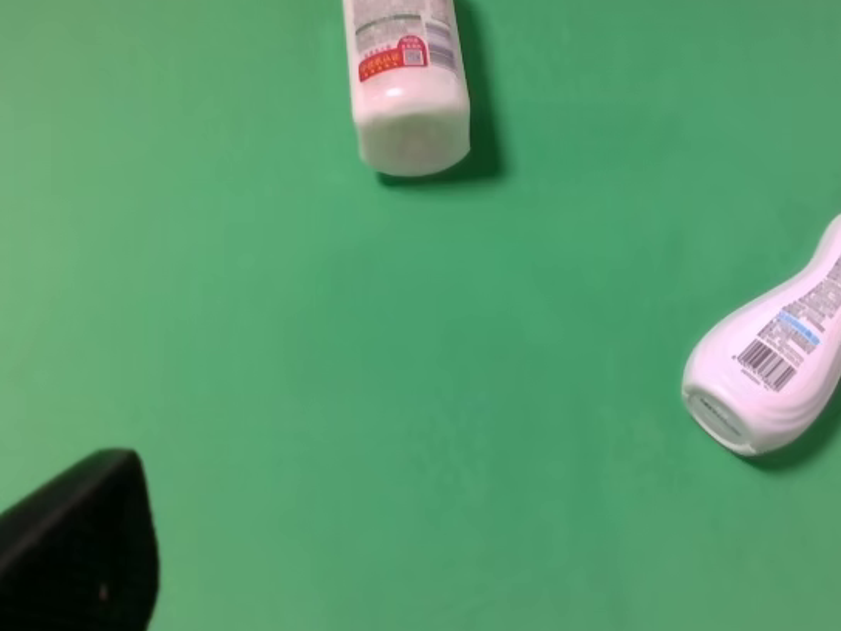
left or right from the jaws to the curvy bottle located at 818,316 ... Right.
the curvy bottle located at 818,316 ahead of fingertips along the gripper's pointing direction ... 8.3 inches.
